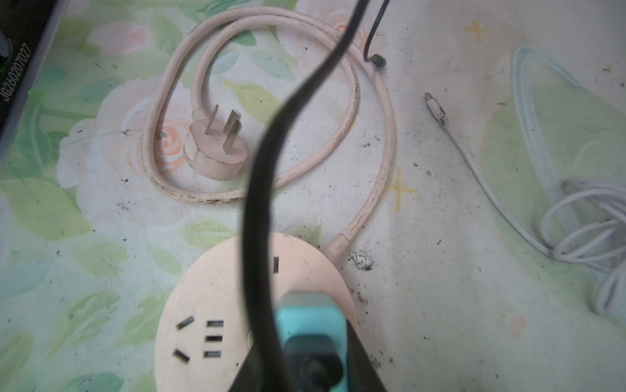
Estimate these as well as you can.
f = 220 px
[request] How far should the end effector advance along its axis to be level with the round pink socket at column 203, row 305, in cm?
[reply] 1.9 cm ahead.
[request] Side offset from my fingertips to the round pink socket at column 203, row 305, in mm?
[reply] About 52 mm left, I think.
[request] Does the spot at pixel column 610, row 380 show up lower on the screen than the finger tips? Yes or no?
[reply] Yes.
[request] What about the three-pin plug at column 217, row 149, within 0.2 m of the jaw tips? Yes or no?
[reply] Yes.
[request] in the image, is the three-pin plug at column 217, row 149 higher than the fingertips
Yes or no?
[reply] Yes.
